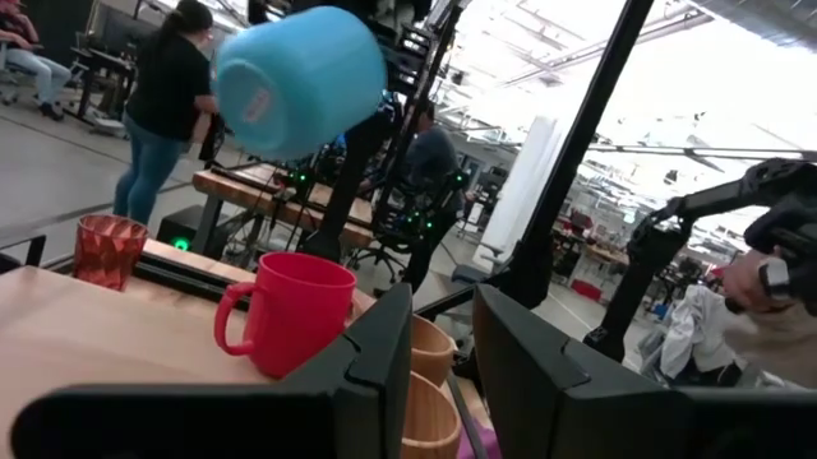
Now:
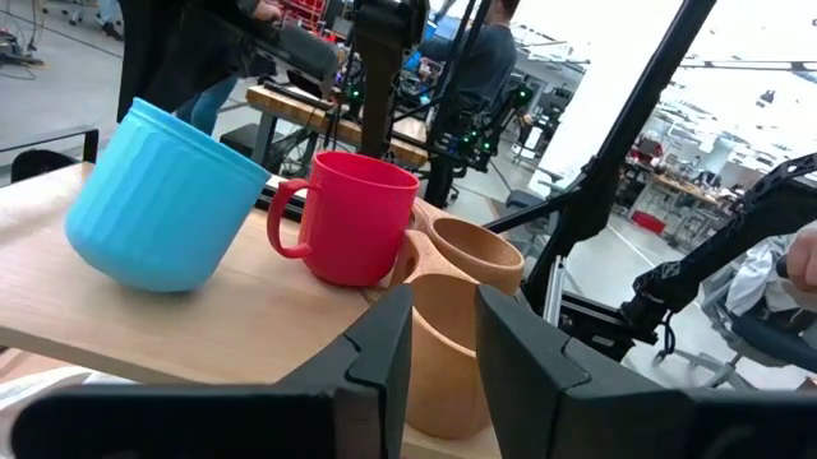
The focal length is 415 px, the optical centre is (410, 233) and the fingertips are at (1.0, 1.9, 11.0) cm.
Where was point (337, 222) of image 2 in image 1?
[282, 322]
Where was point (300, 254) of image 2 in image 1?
[245, 351]
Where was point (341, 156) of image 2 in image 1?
[287, 257]
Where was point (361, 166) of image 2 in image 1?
[307, 267]
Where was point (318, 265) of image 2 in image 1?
[262, 362]
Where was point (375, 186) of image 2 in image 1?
[318, 287]
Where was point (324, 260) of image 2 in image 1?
[269, 357]
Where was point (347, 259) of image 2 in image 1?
[291, 355]
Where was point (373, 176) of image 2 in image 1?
[317, 277]
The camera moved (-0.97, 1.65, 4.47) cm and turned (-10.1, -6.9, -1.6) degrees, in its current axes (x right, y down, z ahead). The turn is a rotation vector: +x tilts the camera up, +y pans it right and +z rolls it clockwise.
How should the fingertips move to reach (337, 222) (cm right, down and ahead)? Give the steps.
Same point in image 1: (282, 322)
Lens distortion: small
Corrected for the turn = (282, 322) rotated by (10.1, 6.9, 1.6) degrees = (336, 243)
Parallax in y = 243 - 222 = 21 px
Pixels from centre = 243 - 233 = 10 px
Depth = (focal length · move down - pixels from centre · move ahead) / parallax = (415 · 1.65 - 10 · 4.47) / 21 = (684.75 - 44.7) / 21 = 640.05 / 21 = 30.5 cm
Right of the camera = (x - centre x) · depth / focal length = (337 - 410) · 30.5 / 415 = -5.4 cm
Down from the camera = (y - centre y) · depth / focal length = (222 - 233) · 30.5 / 415 = -0.8 cm
From the fingertips = (right, down, depth) - fingertips = (-5.4, -0.8, 30.5) - (1.0, 1.9, 11.0) = (-6.4, -2.7, 19.5) cm
Between the fingers? no
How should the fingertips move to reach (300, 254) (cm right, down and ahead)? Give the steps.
Same point in image 1: (245, 351)
Lens distortion: small, but the point shifts too little to triangulate reliably
Estimated depth ≈ 31.1 cm
Right of the camera = (x - centre x) · depth / focal length = (300 - 410) · 31.1 / 415 = -8.2 cm
Down from the camera = (y - centre y) · depth / focal length = (254 - 233) · 31.1 / 415 = 1.6 cm
From the fingertips = (right, down, depth) - fingertips = (-8.2, 1.6, 31.1) - (1.0, 1.9, 11.0) = (-9.2, -0.3, 20.1) cm
Between the fingers? no
